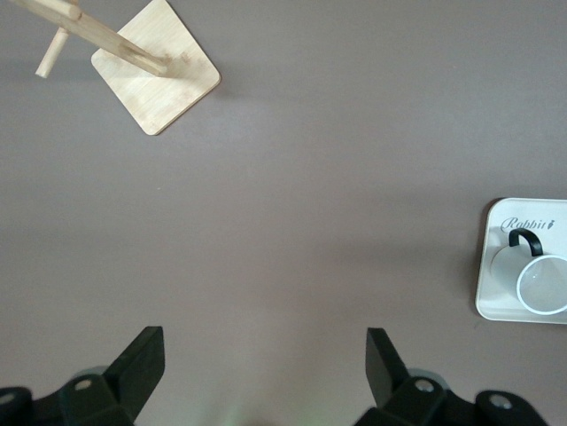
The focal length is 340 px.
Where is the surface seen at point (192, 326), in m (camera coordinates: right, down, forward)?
(-0.178, 0.208, 0.651)

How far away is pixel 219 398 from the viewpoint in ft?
2.216

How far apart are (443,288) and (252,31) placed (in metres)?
0.548

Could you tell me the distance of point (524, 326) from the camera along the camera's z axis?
61.9 centimetres

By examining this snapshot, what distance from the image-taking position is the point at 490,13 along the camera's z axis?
1.738 ft

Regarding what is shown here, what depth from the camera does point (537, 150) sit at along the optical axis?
1.845 ft

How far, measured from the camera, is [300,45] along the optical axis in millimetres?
552

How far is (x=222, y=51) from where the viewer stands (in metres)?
0.560

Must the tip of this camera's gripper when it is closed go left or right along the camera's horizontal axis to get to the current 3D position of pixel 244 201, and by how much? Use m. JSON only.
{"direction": "left", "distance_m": 0.064}

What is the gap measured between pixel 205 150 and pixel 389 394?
1.757ft

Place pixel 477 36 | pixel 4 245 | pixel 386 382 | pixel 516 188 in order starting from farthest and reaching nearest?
pixel 4 245
pixel 516 188
pixel 477 36
pixel 386 382

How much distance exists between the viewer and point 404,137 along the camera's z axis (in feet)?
1.868

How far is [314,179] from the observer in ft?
1.936

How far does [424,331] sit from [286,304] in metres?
0.259

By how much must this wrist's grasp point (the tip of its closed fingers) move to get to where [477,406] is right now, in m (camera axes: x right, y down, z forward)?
(0.065, -0.008, -0.067)

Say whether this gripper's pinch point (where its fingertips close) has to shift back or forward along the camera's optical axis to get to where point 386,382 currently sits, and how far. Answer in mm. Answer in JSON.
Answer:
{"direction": "back", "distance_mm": 47}

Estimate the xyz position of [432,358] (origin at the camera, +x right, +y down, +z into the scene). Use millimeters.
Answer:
(274, 264, 638)

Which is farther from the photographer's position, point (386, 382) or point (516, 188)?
point (516, 188)

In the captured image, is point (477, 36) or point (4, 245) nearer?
point (477, 36)

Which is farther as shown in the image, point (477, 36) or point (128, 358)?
point (477, 36)

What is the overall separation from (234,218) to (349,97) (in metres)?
0.283

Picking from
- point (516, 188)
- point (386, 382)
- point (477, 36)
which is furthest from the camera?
point (516, 188)

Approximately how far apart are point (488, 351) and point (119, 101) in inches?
31.42

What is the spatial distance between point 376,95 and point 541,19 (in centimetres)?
27.1

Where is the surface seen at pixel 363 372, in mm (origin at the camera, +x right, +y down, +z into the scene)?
(147, 295, 650)

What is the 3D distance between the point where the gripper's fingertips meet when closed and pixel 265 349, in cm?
52.4

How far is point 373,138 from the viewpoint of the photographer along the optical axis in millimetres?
572
